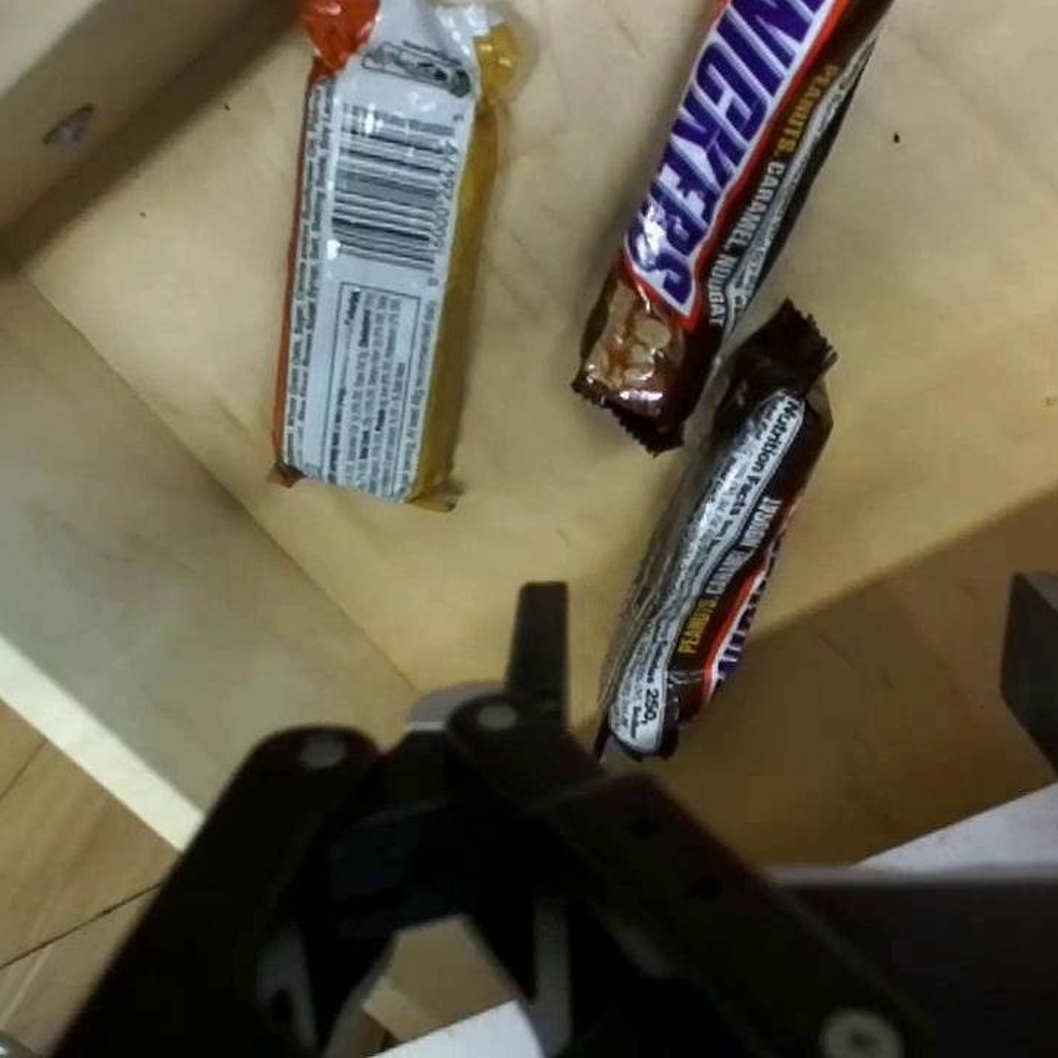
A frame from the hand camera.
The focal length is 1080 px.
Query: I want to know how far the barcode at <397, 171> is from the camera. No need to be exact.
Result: roughly 23 centimetres
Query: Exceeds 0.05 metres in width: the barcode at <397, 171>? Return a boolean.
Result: false
